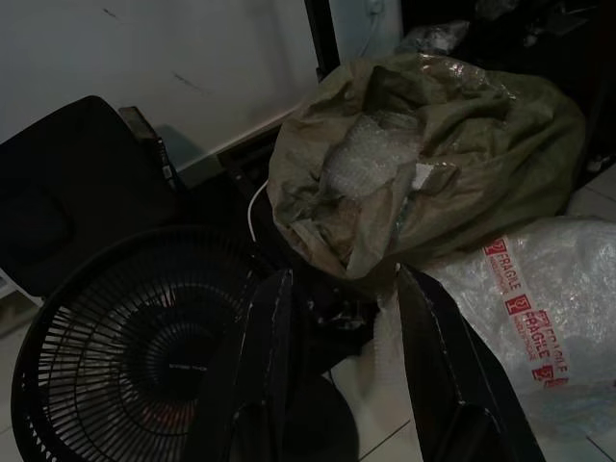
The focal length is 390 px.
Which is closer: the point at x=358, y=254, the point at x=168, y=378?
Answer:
the point at x=168, y=378
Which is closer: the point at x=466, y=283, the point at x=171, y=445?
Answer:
the point at x=171, y=445
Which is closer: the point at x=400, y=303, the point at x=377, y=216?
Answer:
the point at x=400, y=303
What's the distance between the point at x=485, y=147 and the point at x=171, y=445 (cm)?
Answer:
around 62.1 cm
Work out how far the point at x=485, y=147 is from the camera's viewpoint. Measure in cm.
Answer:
around 65.4 cm
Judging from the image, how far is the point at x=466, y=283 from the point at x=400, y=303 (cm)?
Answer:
around 65.2 cm
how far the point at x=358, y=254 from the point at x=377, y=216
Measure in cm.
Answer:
around 7.2 cm
